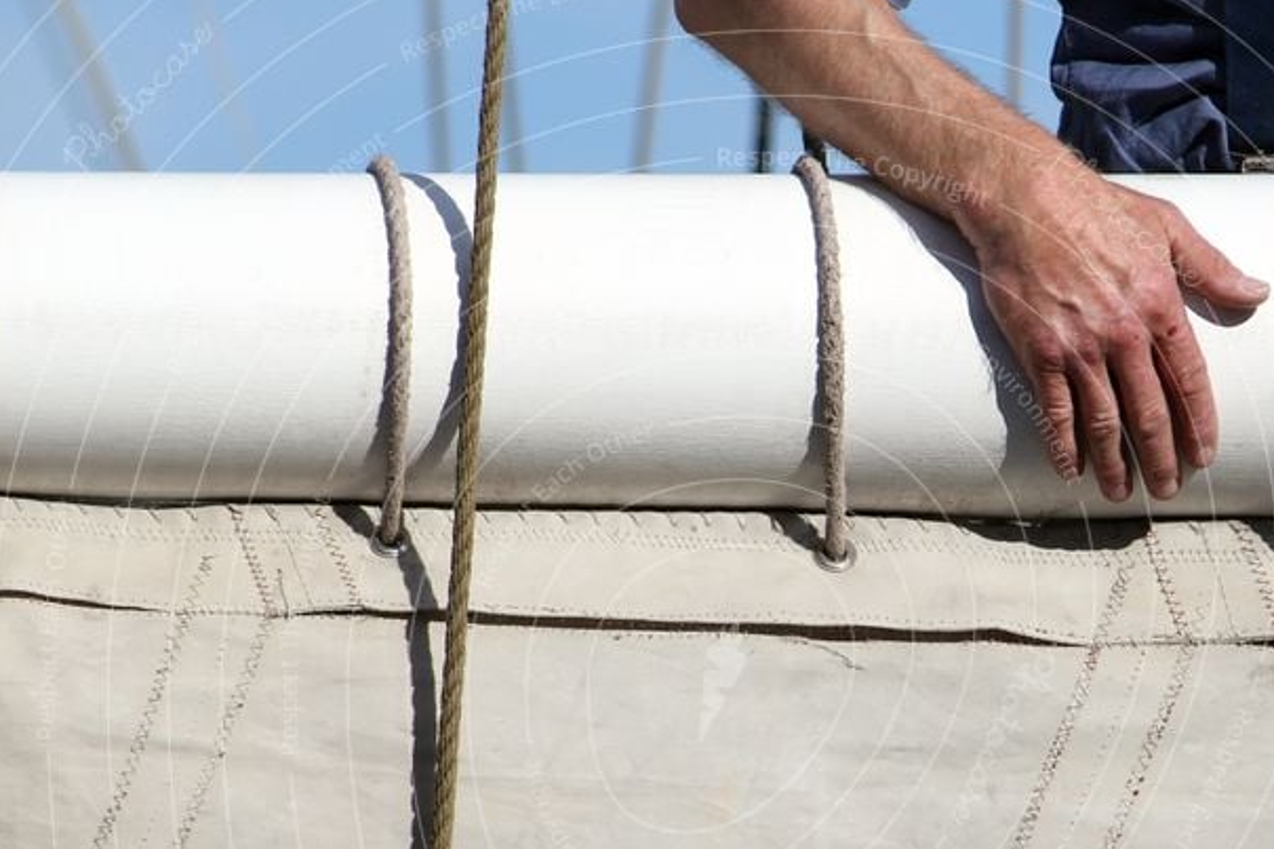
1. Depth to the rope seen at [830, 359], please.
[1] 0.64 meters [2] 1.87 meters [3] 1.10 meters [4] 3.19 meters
2
